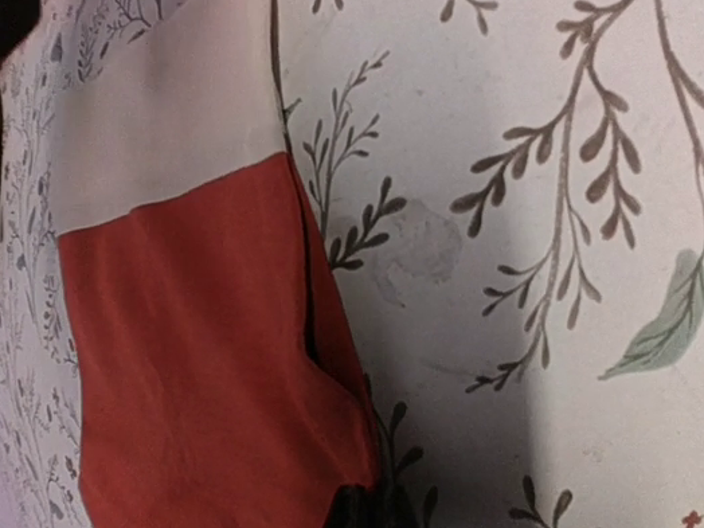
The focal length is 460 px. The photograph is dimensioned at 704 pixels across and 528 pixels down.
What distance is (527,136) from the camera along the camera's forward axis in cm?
8.2

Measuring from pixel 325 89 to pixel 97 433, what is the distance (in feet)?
0.608

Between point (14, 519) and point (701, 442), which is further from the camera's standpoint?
point (14, 519)

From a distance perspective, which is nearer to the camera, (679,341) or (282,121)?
(679,341)

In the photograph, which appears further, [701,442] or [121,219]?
[121,219]

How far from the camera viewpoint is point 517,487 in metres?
0.084

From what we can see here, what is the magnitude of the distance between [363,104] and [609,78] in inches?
2.18

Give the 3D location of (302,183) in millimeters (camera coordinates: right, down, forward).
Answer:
(-12, -20, 114)

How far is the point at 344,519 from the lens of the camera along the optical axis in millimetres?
76

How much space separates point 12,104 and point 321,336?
0.368 m

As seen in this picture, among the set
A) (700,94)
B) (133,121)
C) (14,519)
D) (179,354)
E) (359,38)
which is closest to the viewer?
(700,94)

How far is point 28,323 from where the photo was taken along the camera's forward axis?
257mm

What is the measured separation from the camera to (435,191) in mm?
94

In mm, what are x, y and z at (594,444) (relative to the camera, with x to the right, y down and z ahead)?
(46, 35, 75)

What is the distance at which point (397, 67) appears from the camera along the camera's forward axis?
98 millimetres

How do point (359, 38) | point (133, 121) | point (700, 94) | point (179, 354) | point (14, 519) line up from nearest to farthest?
point (700, 94), point (359, 38), point (179, 354), point (133, 121), point (14, 519)

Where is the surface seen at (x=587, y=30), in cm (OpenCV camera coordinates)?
(4.6, -4.6, 7.4)

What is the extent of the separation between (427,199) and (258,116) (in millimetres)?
58

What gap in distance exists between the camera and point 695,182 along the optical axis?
6.4 centimetres

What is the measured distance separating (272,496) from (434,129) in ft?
0.349

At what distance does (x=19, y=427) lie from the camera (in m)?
0.304

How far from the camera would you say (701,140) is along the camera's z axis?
0.063 m

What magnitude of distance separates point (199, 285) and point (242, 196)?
30mm
